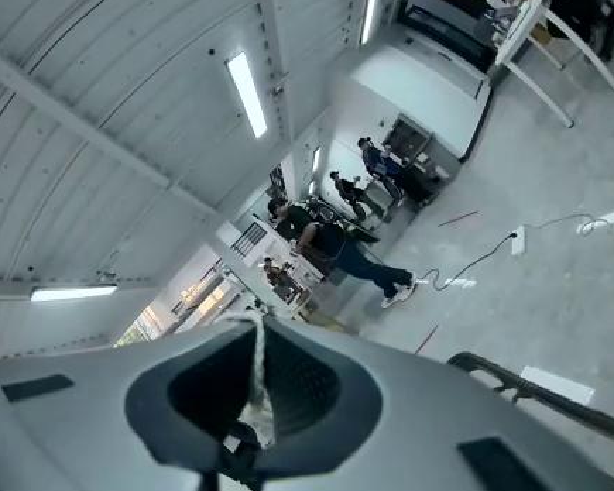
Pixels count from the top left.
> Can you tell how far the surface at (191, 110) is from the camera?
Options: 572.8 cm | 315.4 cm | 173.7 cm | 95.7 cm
173.7 cm
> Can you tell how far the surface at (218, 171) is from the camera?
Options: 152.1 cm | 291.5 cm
291.5 cm
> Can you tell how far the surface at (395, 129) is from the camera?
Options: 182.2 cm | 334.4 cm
334.4 cm
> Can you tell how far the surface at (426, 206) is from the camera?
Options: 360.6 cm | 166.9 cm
360.6 cm
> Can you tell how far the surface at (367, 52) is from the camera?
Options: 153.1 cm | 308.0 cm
308.0 cm
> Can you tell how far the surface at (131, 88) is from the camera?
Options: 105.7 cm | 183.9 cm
105.7 cm
